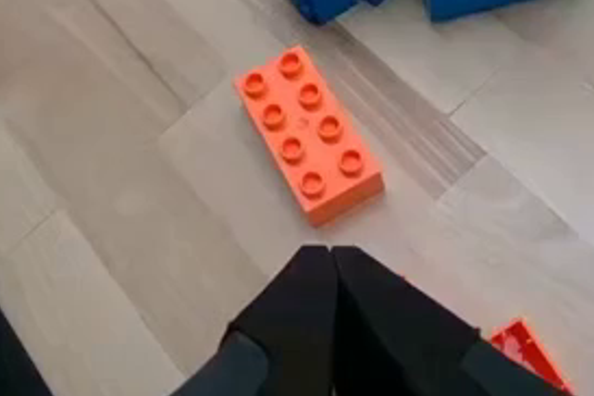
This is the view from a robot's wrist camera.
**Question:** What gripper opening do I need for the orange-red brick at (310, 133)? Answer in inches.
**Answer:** 1.2 inches wide.

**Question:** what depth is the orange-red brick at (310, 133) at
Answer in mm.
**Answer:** Around 265 millimeters.

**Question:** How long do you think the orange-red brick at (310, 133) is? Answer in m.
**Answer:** Looks like 0.065 meters.

